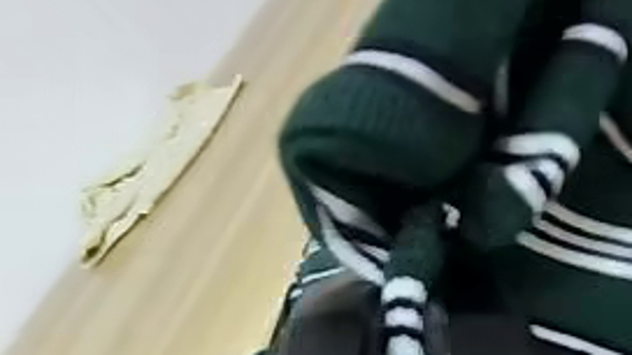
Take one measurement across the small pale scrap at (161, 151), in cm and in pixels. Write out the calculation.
Actual size ~ 21.0 cm
Edge pixels: (83, 237), (222, 87)
Apparent size = sqrt((222 - 83)**2 + (237 - 87)**2) = 205 px
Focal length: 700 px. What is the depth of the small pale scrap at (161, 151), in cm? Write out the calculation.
Depth = focal length * actual size / apparent size = 700 * 21.0 / 205 = 71.7 cm
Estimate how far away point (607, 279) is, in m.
0.100
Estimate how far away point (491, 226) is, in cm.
8.9
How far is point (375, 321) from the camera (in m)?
0.079
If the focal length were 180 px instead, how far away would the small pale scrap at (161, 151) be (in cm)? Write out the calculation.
Depth = focal length * actual size / apparent size = 180 * 21.0 / 205 = 18.4 cm
